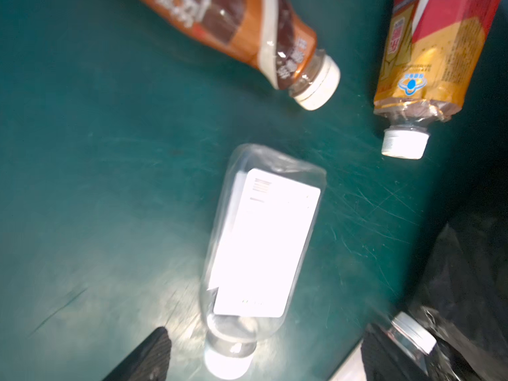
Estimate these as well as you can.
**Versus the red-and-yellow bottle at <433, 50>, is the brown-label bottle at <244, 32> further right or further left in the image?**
left

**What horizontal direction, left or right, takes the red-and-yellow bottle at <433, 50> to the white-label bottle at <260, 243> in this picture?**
left

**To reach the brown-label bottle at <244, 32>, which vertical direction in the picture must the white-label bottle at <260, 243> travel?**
up

